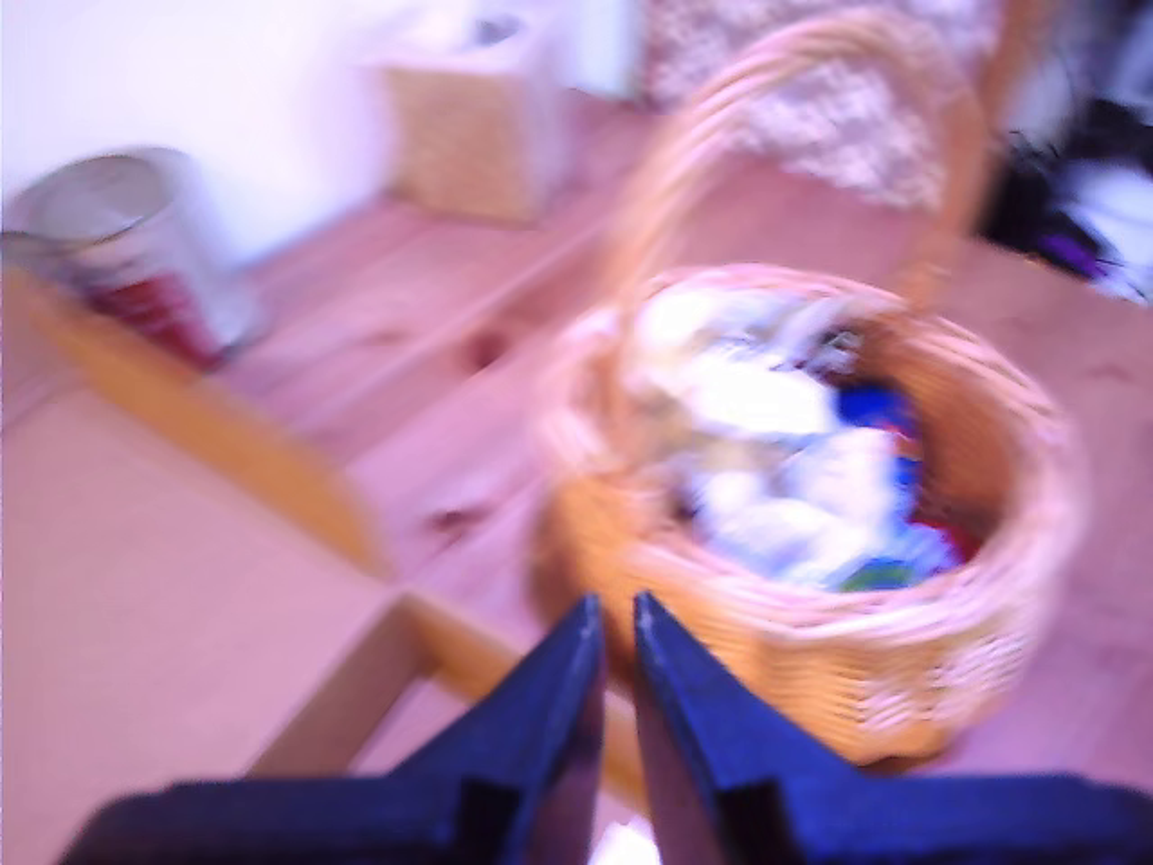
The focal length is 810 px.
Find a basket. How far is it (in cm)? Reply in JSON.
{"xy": [883, 674], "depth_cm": 29.5}
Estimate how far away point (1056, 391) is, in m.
0.491
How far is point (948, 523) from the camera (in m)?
0.400
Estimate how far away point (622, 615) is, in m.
0.354
